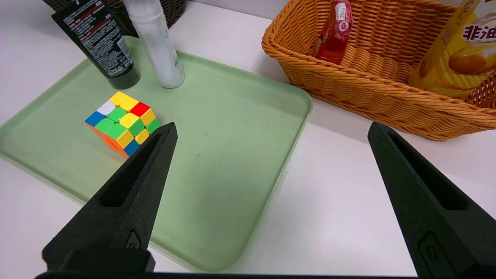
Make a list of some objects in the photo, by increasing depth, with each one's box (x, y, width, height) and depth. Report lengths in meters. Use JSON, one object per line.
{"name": "yellow chip bag", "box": [409, 0, 87, 99], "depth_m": 0.259}
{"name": "colorful puzzle cube", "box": [85, 91, 75, 67], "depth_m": 0.283}
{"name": "white plastic bottle", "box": [123, 0, 61, 88], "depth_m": 0.291}
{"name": "black cosmetic tube", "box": [52, 0, 88, 90], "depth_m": 0.321}
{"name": "red snack package", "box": [316, 0, 37, 65], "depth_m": 0.325}
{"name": "green tray", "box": [0, 38, 312, 234], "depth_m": 0.347}
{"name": "brown wicker basket", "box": [262, 0, 234, 141], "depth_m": 0.384}

